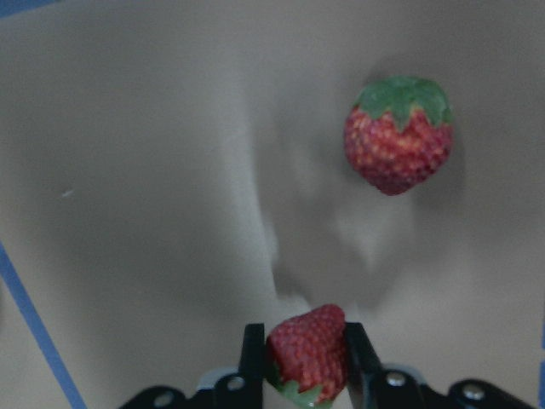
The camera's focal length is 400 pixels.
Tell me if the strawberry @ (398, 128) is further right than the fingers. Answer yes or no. yes
